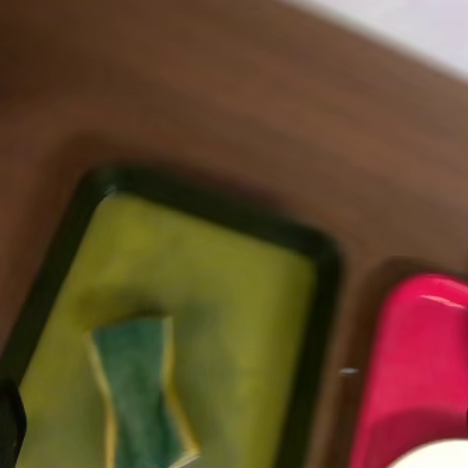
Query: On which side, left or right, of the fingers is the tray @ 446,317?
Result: Right.
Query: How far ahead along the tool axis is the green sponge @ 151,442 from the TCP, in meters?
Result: Approx. 0.116 m.
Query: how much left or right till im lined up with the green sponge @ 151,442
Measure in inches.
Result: Left by 2.3 in.
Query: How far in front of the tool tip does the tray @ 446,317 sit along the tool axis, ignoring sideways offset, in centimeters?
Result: Approx. 23.2 cm.
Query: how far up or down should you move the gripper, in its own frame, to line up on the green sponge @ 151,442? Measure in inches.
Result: Down by 6.0 in.
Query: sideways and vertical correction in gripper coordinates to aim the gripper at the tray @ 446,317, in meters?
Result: Right by 0.159 m / down by 0.147 m.
